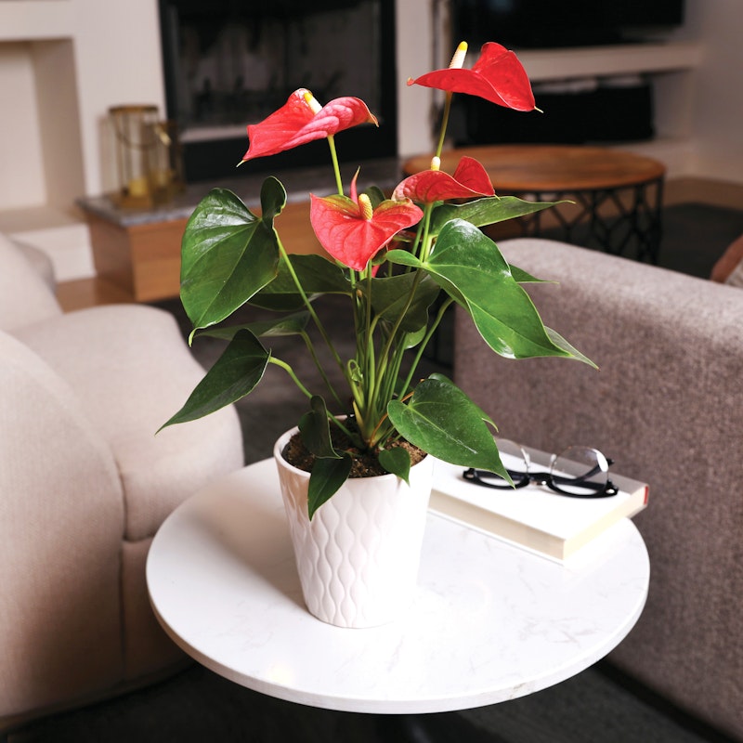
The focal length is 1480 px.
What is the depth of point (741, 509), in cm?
141.9
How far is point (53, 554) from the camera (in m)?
1.49
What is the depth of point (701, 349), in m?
1.41
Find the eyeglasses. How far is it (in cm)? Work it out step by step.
Location: (559, 475)
Endpoints: (470, 467), (607, 475)
Size in the image = sqrt((607 - 470)^2 + (475 - 467)^2) = 137 px
Real size: about 12.9 cm
Depth = focal length * real size / size in the image = 1480 * 12.9 / 137 = 139.4 cm
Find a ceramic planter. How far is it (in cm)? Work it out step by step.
Location: (358, 543)
Endpoints: (294, 428), (369, 625)
Size in the image = sqrt((369 - 294)^2 + (625 - 428)^2) = 211 px
Real size: about 16.9 cm
Depth = focal length * real size / size in the image = 1480 * 16.9 / 211 = 118.5 cm
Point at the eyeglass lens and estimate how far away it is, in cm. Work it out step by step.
Location: (580, 472)
Endpoints: (550, 473), (607, 470)
Size in the image = sqrt((607 - 550)^2 + (473 - 470)^2) = 57 px
Real size: about 5.4 cm
Depth = focal length * real size / size in the image = 1480 * 5.4 / 57 = 140.2 cm
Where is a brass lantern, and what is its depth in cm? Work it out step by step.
Location: (145, 156)
Endpoints: (137, 106), (152, 205)
Size in the image = sqrt((152 - 137)^2 + (205 - 106)^2) = 100 px
Real size: about 22.9 cm
Depth = focal length * real size / size in the image = 1480 * 22.9 / 100 = 338.9 cm
